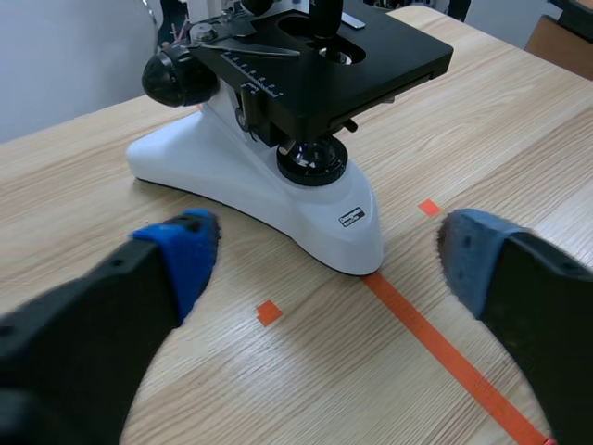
Camera distance of the surface at <217, 63>? Answer in a sentence.
In camera coordinates, the surface at <217, 63> has a depth of 0.249 m.
What distance is the surface at <91, 15> from the camera at? Answer in a sentence.
Seen from the camera, the surface at <91, 15> lies at a depth of 1.140 m.
Is the surface at <71, 56> nearer to the point the photo was taken from than the surface at <366, 45>? Return a boolean.
false
What's farther from the viewpoint: the surface at <173, 132> or the surface at <381, 113>? Answer in a sentence.
Out of the surface at <173, 132> and the surface at <381, 113>, the one further from the camera is the surface at <381, 113>.
Say the depth of the surface at <85, 290>. Answer in a sentence.
From where the picture was taken, the surface at <85, 290> is about 0.071 m away.
Based on this photo, what's the distance between the surface at <71, 56> and the surface at <85, 290>? Answer in a sentence.
The surface at <71, 56> and the surface at <85, 290> are 1.405 m apart.
